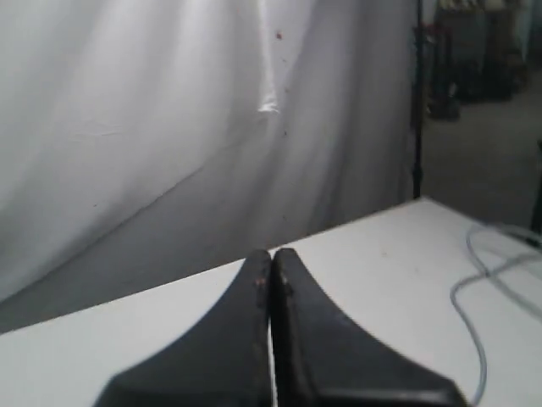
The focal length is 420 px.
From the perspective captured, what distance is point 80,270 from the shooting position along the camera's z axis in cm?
92.9

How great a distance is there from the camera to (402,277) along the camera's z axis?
772 mm

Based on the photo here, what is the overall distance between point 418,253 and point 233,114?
0.523 meters

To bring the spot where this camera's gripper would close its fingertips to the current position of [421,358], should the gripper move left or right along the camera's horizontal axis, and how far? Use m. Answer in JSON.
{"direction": "right", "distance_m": 0.213}

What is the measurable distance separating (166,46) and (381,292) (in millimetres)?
636

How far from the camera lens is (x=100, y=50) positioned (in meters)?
0.791

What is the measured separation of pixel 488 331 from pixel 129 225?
737 mm

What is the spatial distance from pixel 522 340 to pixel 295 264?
666mm

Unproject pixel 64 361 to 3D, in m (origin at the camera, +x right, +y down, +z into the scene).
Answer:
(-0.290, 0.251, 0.597)

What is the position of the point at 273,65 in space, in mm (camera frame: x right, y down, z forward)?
(11, -293, 1029)

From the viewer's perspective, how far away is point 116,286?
99.2cm

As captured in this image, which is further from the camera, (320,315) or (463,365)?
(463,365)

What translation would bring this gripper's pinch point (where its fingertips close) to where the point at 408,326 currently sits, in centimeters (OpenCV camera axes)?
(21.5, 18.8, 53.6)

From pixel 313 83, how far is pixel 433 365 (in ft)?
2.482

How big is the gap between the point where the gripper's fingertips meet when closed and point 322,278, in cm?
67.7

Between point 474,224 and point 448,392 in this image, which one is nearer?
point 448,392

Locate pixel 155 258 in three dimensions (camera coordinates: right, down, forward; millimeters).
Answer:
(-281, 180, 1029)

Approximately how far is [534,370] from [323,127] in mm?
779

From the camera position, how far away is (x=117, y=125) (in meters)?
0.862

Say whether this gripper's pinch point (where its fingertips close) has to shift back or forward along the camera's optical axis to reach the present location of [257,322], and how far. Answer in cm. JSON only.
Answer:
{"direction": "back", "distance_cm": 4.2}

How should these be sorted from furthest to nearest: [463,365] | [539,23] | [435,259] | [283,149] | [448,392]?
[539,23], [283,149], [435,259], [463,365], [448,392]

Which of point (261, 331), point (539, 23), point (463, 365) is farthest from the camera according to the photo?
point (539, 23)

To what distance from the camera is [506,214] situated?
86.99 inches

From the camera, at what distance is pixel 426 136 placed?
8.251 ft

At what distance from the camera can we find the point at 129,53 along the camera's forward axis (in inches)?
32.45

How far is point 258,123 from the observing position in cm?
106.4

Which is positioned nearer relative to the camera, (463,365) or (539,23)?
(463,365)
